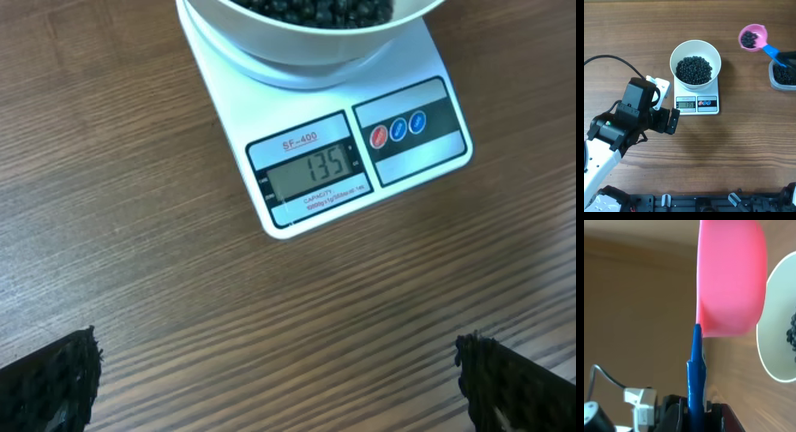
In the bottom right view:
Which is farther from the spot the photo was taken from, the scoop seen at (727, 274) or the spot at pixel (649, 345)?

the spot at pixel (649, 345)

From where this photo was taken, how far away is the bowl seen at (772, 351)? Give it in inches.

about 15 inches

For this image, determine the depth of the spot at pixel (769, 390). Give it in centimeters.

about 55 centimeters

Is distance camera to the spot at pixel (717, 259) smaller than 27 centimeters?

yep

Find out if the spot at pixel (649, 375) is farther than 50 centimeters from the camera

yep

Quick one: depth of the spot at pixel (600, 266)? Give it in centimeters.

about 102 centimeters

